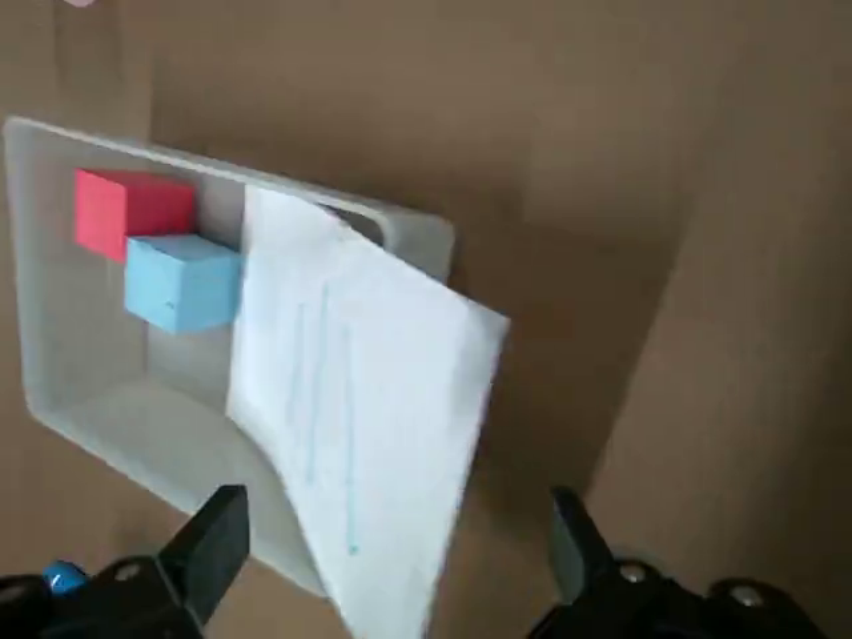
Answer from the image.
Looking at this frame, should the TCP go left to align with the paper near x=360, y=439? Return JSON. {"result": true}
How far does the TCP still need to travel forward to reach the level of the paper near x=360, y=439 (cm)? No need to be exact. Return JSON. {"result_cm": 11}
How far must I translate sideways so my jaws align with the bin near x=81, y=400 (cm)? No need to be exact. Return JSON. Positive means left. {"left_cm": 31}
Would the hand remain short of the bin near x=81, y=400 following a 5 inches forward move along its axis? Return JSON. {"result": true}
